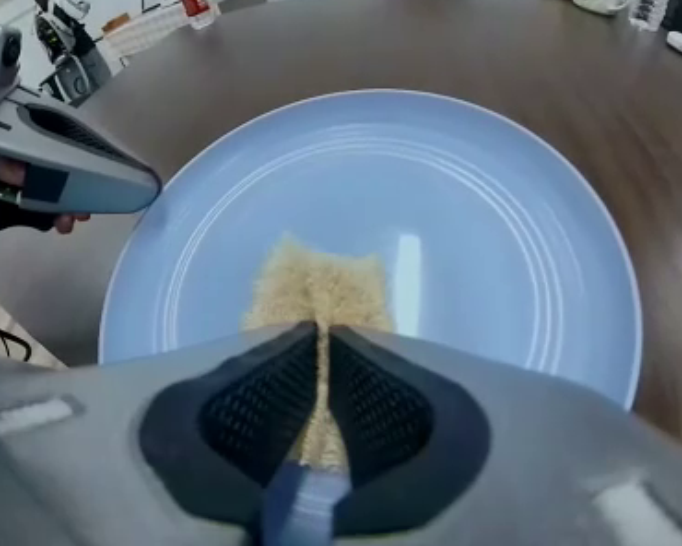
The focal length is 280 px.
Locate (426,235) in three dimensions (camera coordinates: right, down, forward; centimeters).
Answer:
(4.9, -2.0, 15.6)

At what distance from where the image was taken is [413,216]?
0.531 ft

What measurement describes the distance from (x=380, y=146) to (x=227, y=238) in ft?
0.398

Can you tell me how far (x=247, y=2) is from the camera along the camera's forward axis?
148.8cm

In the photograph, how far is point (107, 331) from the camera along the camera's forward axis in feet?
0.424

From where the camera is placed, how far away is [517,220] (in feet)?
0.466

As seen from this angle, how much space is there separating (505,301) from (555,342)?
29 mm

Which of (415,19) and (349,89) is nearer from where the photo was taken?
(349,89)

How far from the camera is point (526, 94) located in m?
0.198

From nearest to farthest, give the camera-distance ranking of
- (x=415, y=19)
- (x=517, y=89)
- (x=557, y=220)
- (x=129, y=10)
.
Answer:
(x=557, y=220) < (x=517, y=89) < (x=415, y=19) < (x=129, y=10)

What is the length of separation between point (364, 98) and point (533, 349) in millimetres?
180

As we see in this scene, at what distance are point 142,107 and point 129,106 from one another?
5.3 centimetres

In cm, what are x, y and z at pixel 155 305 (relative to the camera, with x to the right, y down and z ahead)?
(-10.8, 2.5, 15.1)

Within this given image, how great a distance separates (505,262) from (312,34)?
421 mm

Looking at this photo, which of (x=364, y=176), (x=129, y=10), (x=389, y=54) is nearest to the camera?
(x=364, y=176)

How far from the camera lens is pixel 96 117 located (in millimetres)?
333

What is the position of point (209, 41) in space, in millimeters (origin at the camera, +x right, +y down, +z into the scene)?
(-270, -457, 401)

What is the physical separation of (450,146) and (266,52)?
33.3 cm

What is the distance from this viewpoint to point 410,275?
15.0 cm

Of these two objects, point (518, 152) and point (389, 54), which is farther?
point (389, 54)

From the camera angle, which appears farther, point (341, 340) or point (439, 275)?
point (439, 275)

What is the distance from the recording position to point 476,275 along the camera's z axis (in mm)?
142

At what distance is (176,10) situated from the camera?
102.9cm
